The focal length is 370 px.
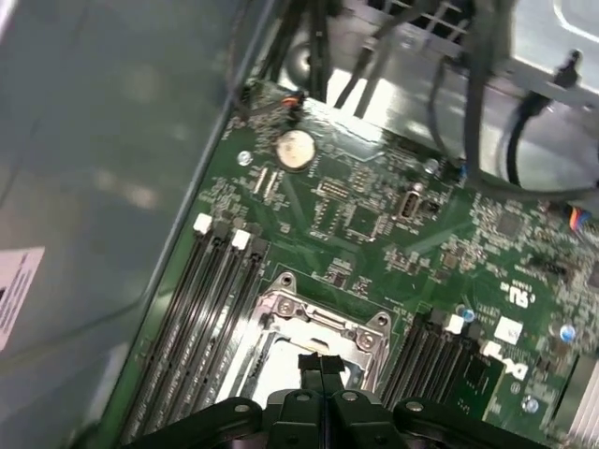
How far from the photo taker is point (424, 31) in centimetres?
21.0

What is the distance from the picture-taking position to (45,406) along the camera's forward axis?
0.141 meters

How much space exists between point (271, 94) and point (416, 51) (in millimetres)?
91

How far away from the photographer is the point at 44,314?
113 millimetres

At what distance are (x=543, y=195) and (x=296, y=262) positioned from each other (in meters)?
0.137

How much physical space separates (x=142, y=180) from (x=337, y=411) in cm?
10.6

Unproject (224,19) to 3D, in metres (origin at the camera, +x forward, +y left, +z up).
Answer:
(0.149, 0.031, 0.085)

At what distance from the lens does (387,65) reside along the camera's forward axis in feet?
0.715

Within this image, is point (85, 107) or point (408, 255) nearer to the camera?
point (85, 107)

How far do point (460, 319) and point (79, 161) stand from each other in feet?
0.581

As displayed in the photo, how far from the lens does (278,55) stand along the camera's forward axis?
0.219m

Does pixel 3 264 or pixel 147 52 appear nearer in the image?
pixel 3 264

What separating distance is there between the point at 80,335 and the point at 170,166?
76mm

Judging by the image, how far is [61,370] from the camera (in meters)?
0.140

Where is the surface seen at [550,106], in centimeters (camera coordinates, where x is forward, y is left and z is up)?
(21.6, -14.9, 7.3)

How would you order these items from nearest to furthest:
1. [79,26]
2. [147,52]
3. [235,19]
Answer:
[79,26] < [147,52] < [235,19]

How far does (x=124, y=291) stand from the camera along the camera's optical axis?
166mm

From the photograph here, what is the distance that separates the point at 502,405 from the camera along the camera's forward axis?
203mm

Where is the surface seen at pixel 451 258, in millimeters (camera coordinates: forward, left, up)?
(201, -83, -16)

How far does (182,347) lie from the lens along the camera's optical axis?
7.91 inches

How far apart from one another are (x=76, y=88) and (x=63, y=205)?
1.28 inches

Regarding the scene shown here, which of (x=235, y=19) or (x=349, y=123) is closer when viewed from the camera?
(x=235, y=19)

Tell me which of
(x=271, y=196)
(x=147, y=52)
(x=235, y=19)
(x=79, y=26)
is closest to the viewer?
(x=79, y=26)
